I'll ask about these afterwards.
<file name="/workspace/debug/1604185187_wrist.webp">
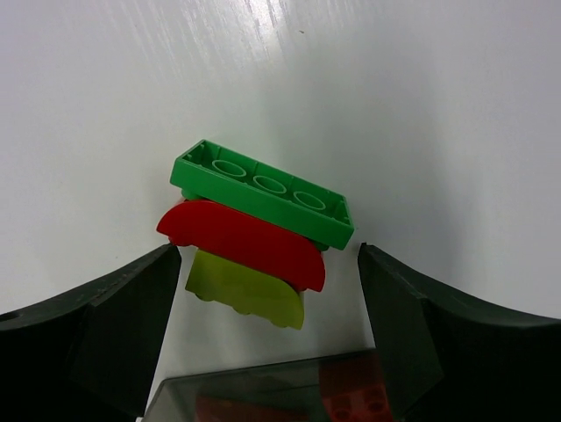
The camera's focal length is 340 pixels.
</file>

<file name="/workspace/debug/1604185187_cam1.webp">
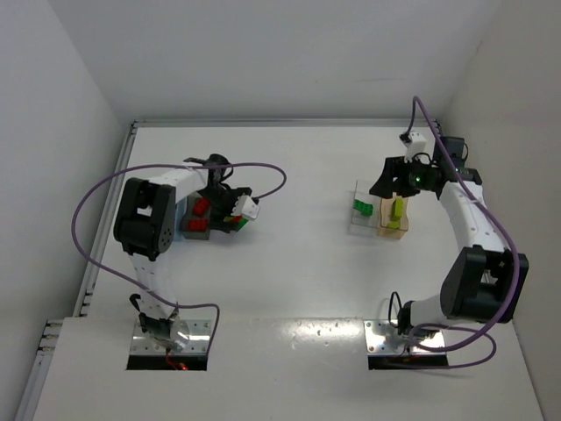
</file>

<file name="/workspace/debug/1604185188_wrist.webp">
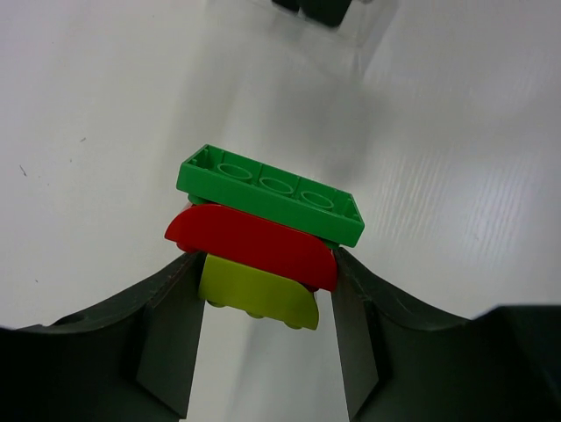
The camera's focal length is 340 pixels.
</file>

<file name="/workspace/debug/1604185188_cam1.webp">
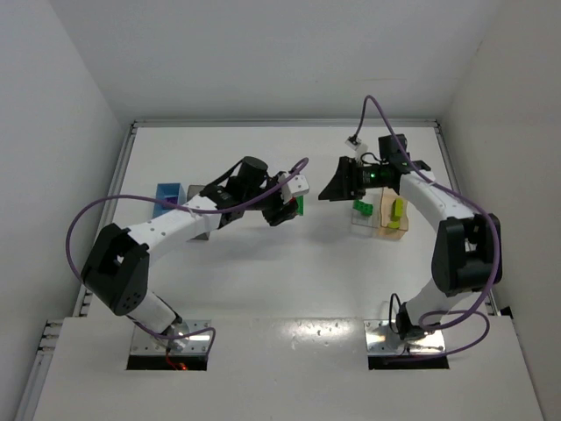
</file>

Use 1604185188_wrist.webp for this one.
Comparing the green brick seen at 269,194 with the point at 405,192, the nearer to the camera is the green brick seen at 269,194.
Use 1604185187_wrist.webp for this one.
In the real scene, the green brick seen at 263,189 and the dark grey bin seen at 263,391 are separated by 123 mm, point to point.
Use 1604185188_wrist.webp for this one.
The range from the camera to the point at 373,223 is 287 mm.
